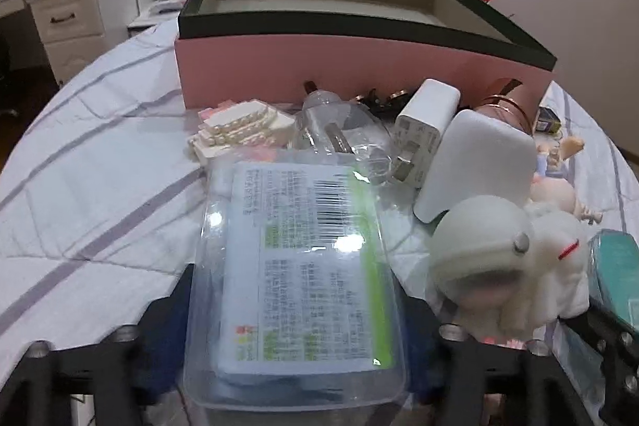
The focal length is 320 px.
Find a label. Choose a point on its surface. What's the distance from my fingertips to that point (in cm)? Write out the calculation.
Where the fingertips would meet: pixel (284, 270), depth: about 13.1 cm
Label: pixel (303, 305), depth: about 8.3 cm
Forward = object depth - fingertip depth = 8.3 - 13.1 = -4.8 cm
Right of the fingertips: about 0.5 cm
Down from the fingertips: about -0.2 cm
Distance = sqrt(forward^2 + right^2 + down^2) = sqrt((-4.8)^2 + 0.5^2 + (-0.2)^2) = 4.8 cm
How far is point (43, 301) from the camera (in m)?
0.099
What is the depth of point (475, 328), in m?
0.104
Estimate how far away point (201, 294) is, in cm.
8.5
